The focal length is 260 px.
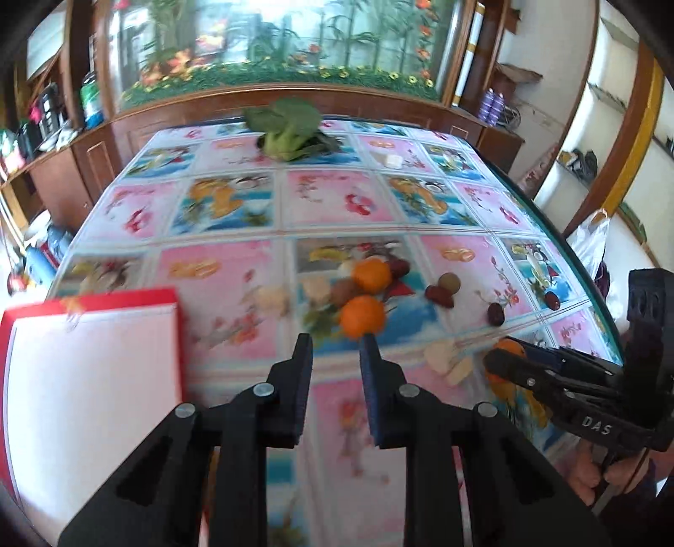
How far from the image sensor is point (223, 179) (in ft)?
1.058

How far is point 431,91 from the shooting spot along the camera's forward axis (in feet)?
3.533

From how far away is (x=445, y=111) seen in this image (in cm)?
112.4

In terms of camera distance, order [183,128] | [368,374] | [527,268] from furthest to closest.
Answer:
[183,128], [527,268], [368,374]

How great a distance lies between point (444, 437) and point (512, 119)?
1846 mm

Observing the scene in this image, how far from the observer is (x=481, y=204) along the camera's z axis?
37.7 cm

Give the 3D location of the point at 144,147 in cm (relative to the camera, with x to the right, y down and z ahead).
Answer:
(-38.5, -26.4, 37.3)

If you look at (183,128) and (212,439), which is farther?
(183,128)

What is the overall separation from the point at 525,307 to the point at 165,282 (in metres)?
0.389

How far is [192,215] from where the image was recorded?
270mm

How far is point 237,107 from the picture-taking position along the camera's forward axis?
921mm

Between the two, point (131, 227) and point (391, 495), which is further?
point (131, 227)

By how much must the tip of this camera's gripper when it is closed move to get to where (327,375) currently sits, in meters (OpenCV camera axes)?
(-0.004, 0.036, 0.049)

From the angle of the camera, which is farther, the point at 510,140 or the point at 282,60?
the point at 510,140

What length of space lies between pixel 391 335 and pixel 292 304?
0.086m

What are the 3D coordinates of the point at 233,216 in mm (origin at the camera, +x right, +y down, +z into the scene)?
(-115, -70, 276)

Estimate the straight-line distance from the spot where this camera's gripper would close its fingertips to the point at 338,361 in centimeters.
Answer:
6.4

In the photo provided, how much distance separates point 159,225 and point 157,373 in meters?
0.186

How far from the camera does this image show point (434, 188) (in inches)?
14.98

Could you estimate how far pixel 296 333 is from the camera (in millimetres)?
199

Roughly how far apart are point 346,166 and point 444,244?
197mm

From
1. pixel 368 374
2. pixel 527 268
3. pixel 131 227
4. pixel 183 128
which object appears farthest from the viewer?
pixel 183 128

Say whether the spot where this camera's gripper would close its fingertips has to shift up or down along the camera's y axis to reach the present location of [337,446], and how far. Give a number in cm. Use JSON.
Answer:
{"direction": "down", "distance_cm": 7.8}

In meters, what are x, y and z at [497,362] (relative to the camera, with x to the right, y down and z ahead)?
(0.108, 0.057, 0.140)

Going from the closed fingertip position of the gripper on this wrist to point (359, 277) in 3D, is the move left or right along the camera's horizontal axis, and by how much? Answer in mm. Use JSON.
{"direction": "right", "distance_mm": 21}

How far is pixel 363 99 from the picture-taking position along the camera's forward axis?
3.385 feet

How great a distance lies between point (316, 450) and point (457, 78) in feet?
5.338
